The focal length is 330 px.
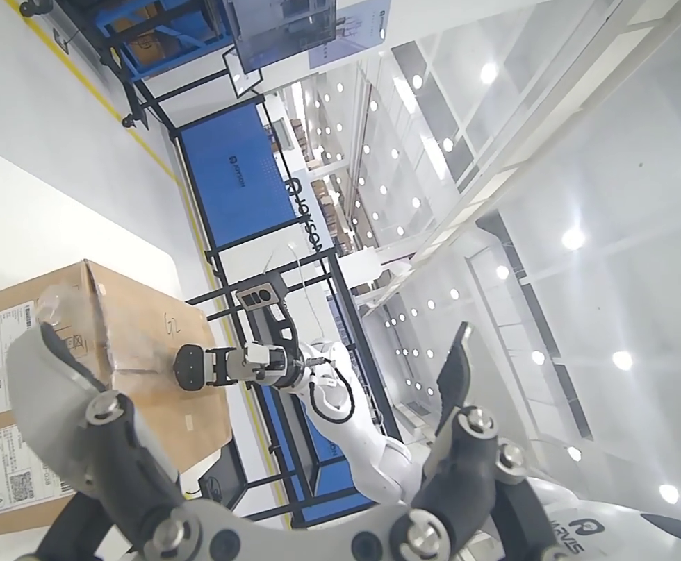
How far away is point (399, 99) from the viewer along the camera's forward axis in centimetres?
513.0

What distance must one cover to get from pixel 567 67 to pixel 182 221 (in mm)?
4649

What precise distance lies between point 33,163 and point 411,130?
491.8 centimetres

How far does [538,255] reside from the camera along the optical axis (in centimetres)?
500.8

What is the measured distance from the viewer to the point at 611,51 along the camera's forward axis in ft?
13.100

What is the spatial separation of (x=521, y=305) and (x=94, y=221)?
5.561 meters

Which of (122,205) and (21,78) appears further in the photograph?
(122,205)

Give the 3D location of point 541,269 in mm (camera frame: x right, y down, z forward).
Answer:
(2806, -142, 4984)

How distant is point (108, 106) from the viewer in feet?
7.574

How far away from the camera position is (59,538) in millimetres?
61

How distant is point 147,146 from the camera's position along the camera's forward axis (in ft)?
9.224

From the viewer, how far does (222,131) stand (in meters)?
3.649

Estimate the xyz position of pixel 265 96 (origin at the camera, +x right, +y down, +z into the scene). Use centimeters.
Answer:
(-82.0, -201.9, 372.9)

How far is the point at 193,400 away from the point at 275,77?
3.809 metres

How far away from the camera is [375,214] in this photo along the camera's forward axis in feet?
20.268

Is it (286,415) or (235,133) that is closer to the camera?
(286,415)

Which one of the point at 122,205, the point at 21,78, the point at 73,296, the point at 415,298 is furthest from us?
the point at 415,298

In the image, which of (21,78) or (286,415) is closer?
(286,415)

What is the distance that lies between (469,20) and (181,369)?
477.2cm

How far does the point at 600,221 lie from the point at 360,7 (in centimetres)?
367.0

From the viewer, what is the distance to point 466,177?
5149mm

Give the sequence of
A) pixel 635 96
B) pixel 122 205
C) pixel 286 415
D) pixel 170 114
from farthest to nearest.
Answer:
1. pixel 635 96
2. pixel 170 114
3. pixel 122 205
4. pixel 286 415

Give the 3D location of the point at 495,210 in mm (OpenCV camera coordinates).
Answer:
(2346, -1049, 5439)
